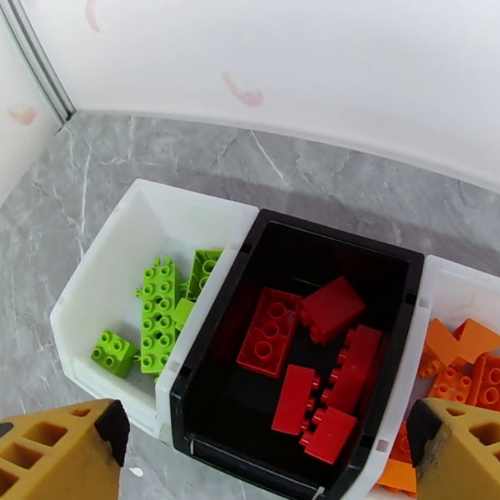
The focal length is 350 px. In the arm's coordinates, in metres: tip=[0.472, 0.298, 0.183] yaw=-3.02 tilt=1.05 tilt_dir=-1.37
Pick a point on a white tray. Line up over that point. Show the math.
White tray: pixel (91, 272)
Going straight down, the gripper lands at: (296, 434)
Error right in the image ≈ -0.154 m
Error up in the image ≈ 0.114 m
Image right, in the arm's axes = (cos(yaw), sin(yaw)) = (cos(-3.02), sin(-3.02)) = (-0.993, -0.121)
Image up, in the arm's axes = (-sin(yaw), cos(yaw)) = (0.121, -0.993)
Move = error right * image right + error up * image up = -0.154 * (-0.993, -0.121) + 0.114 * (0.121, -0.993) = (0.167, -0.095) m
New position = tip + move = (0.472, 0.298) + (0.167, -0.095) = (0.639, 0.203) m
Length of the move = sqrt(0.167^2 + (-0.095)^2) = 0.192 m
Already lined up (within 0.02 m)? 0.192 >= 0.02, so no
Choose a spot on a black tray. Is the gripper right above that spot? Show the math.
Black tray: pixel (338, 238)
Going straight down, the gripper lands at: (296, 434)
Error right in the image ≈ 0.035 m
Error up in the image ≈ 0.122 m
Image right, in the arm's axes = (cos(yaw), sin(yaw)) = (cos(-3.02), sin(-3.02)) = (-0.993, -0.121)
Image up, in the arm's axes = (-sin(yaw), cos(yaw)) = (0.121, -0.993)
Move = error right * image right + error up * image up = 0.035 * (-0.993, -0.121) + 0.122 * (0.121, -0.993) = (-0.020, -0.125) m
New position = tip + move = (0.472, 0.298) + (-0.020, -0.125) = (0.452, 0.173) m
Length of the move = sqrt((-0.020)^2 + (-0.125)^2) = 0.127 m
Lined up (within 0.02 m)? 0.127 >= 0.02, so no
